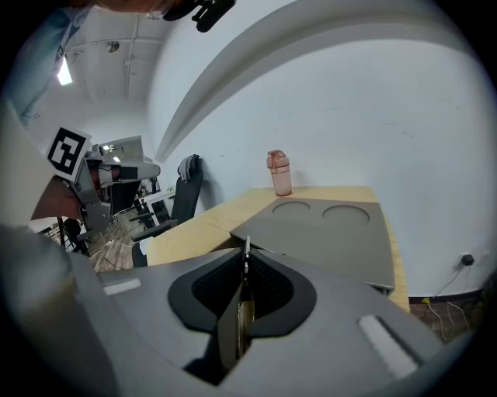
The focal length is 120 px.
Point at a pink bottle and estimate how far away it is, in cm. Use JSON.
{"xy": [279, 174], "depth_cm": 45.6}
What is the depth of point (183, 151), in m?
1.291
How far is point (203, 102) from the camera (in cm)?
77.9
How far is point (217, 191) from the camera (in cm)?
106.2
